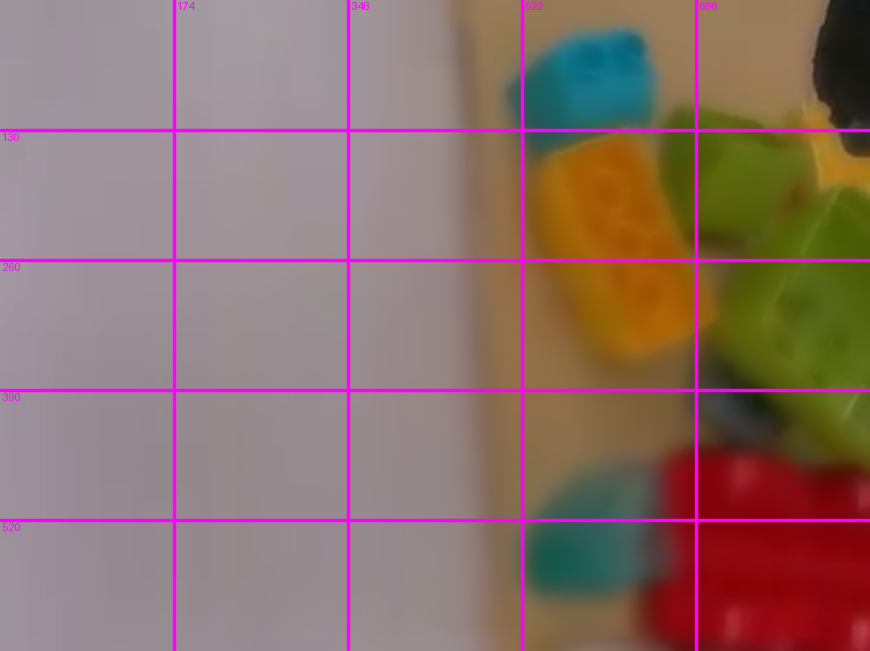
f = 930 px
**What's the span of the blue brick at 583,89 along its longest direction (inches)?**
1.7

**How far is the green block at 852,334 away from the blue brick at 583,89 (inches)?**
4.4

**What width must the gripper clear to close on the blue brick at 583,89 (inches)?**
1.1

